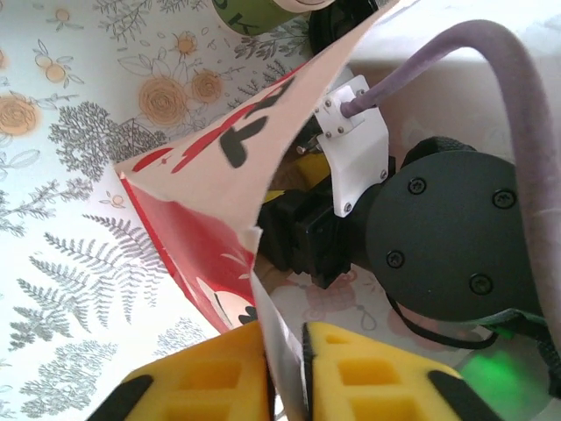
Operator: Hey, which is nearer the camera, the spot at pixel (98, 74) or the spot at pixel (181, 338)?
Robot: The spot at pixel (98, 74)
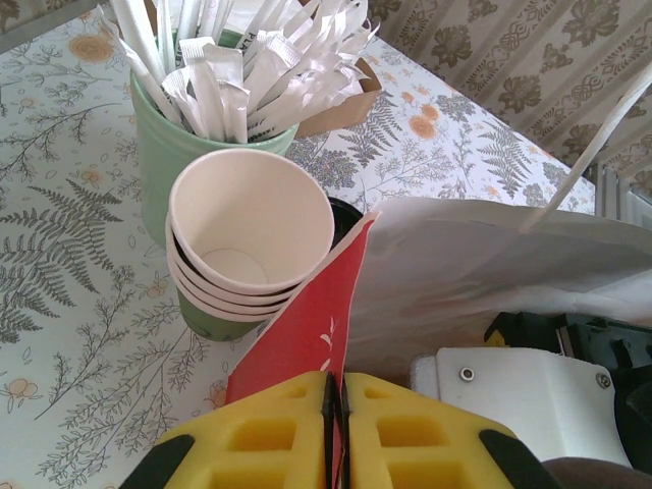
Operator: Hey, which is nearer the camera, the spot at pixel (260, 172) or the spot at pixel (518, 146)?
Robot: The spot at pixel (260, 172)
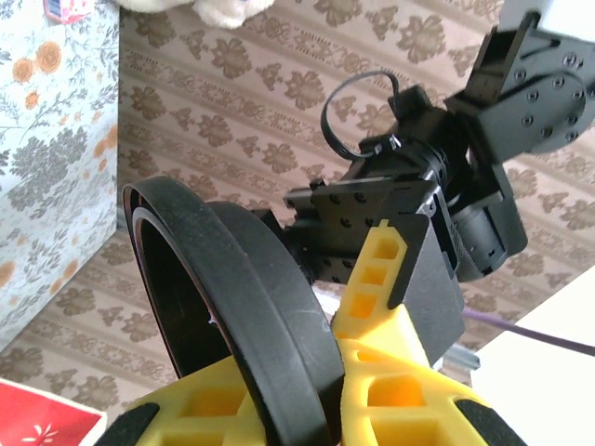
Operator: Hey, which is nearer the camera, the spot at pixel (60, 50) or the spot at pixel (570, 261)?
Robot: The spot at pixel (60, 50)
